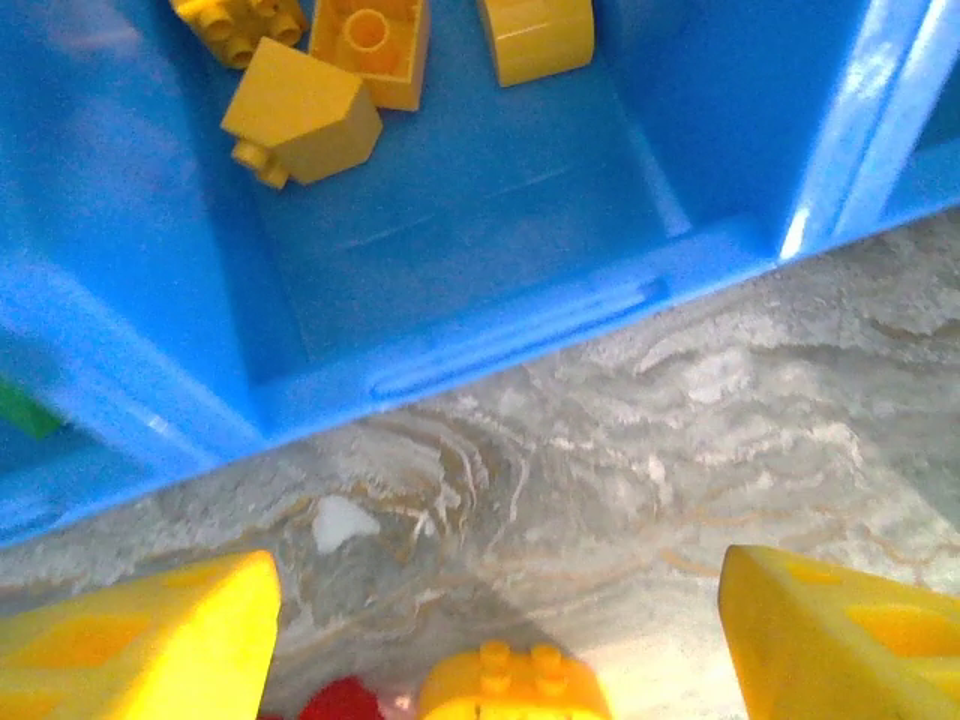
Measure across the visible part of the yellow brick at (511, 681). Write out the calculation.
Real size ≈ 5.4 cm
Opposite edges: (426, 681), (599, 681)
Apparent size = 599 − 426 = 173 px
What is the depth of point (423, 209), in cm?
19.4
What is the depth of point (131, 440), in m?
0.121
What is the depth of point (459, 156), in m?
0.195
